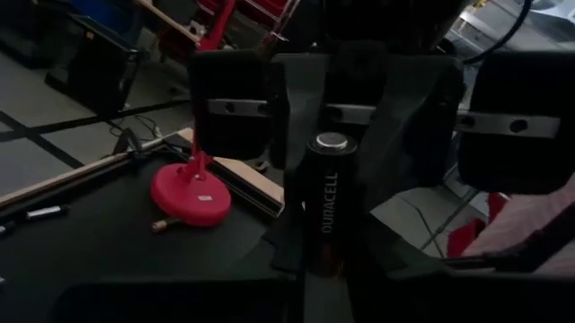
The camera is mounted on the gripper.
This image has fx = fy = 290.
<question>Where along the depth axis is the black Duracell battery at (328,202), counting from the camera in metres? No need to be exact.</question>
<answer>roughly 0.09 m</answer>
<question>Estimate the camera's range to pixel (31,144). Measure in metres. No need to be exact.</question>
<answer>roughly 1.50 m</answer>
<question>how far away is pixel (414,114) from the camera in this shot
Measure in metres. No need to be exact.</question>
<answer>roughly 0.12 m</answer>
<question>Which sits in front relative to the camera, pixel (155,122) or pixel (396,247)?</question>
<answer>pixel (396,247)</answer>
